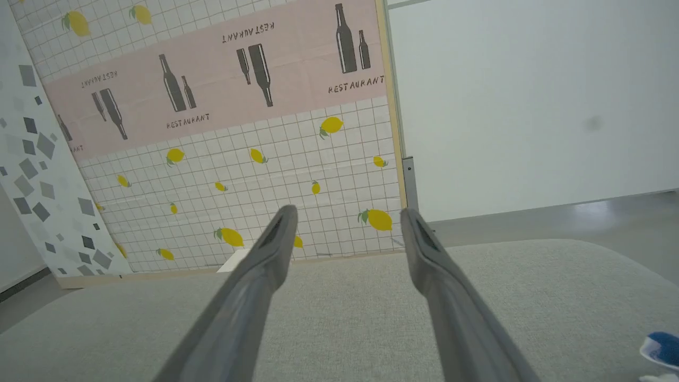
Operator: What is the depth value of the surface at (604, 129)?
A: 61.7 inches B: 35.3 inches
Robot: B: 35.3 inches
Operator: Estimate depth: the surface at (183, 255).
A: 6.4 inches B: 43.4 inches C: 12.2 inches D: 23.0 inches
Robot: B: 43.4 inches
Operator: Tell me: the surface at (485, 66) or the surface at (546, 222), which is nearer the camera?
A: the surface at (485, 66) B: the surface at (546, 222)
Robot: A: the surface at (485, 66)
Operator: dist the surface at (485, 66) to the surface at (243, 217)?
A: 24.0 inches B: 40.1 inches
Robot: B: 40.1 inches
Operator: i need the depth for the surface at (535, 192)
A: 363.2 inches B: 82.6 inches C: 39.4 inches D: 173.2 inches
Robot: C: 39.4 inches
